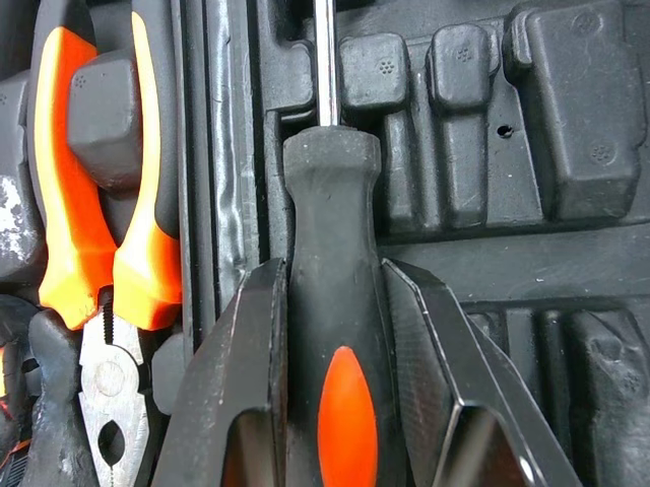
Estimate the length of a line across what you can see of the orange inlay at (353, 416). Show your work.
Physical size ≈ 1.1 cm
Edges: (318, 416), (375, 416)
Apparent size = 375 - 318 = 57 px
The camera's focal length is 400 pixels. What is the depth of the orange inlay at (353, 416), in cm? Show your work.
Depth = focal length * physical size / apparent size = 400 * 1.1 / 57 = 7.7 cm
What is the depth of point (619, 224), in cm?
9.9
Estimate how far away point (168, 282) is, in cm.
10.9
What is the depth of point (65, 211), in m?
0.11
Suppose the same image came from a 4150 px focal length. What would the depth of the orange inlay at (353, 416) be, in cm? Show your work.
Depth = focal length * physical size / apparent size = 4150 * 1.1 / 57 = 80.1 cm
